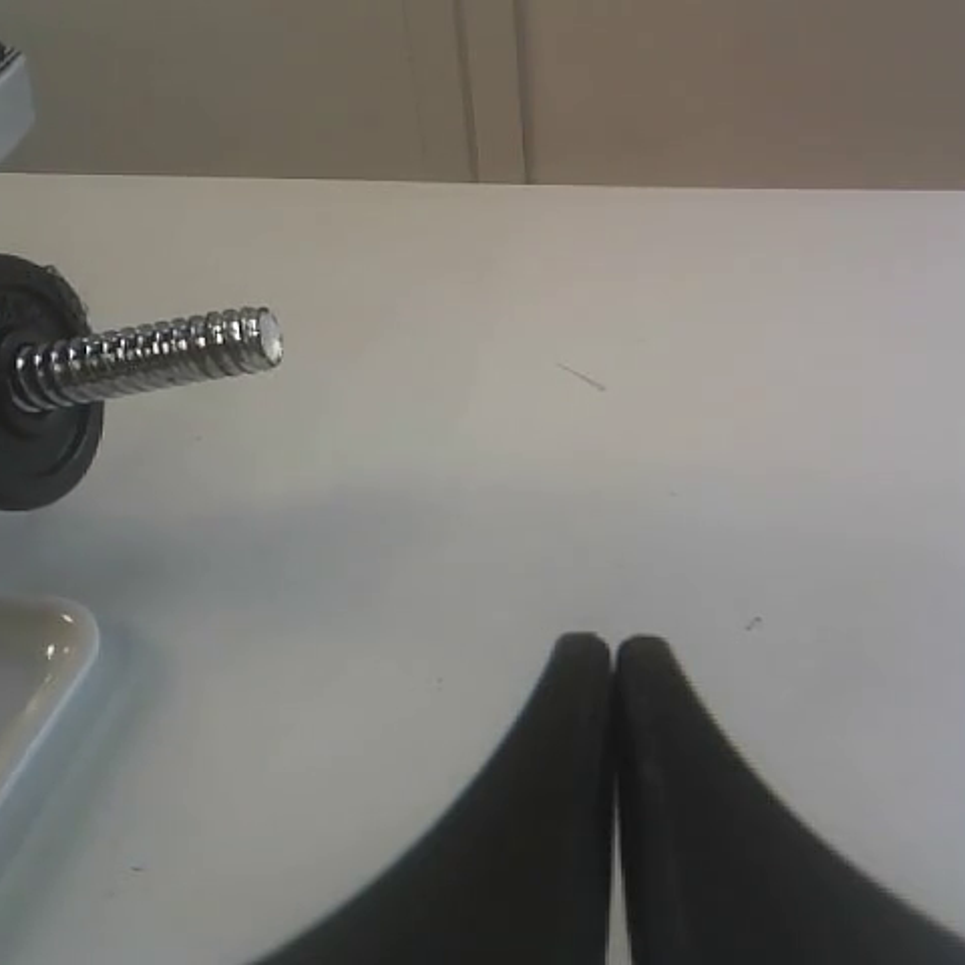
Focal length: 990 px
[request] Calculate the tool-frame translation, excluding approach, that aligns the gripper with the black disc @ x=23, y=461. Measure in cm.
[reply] left 18.6cm / down 4.5cm
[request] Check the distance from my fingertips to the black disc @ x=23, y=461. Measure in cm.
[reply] 27.7cm
